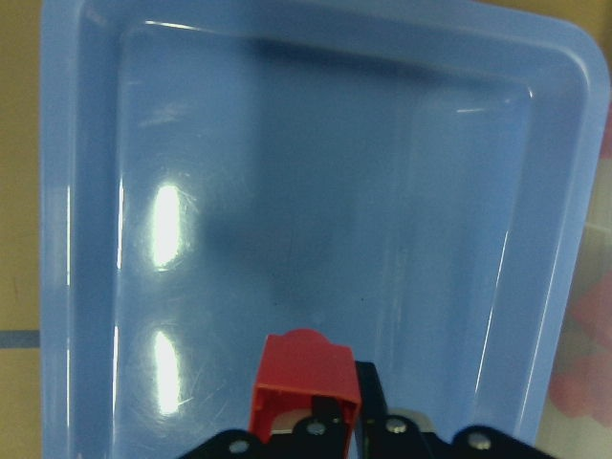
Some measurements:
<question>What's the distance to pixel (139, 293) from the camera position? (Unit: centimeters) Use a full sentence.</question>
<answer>Pixel (139, 293) sits 23.0 cm from the camera.</answer>
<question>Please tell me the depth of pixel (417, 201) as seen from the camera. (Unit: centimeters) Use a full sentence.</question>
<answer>Seen from the camera, pixel (417, 201) lies at a depth of 25.0 cm.</answer>
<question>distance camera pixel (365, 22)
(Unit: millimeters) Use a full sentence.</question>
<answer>Measured from the camera, pixel (365, 22) is 205 mm away.</answer>
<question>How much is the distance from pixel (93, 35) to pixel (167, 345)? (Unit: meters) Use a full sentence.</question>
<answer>Measured point to point, pixel (93, 35) and pixel (167, 345) are 0.154 m apart.</answer>
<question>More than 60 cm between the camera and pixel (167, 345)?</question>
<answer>no</answer>
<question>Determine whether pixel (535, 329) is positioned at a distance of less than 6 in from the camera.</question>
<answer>no</answer>
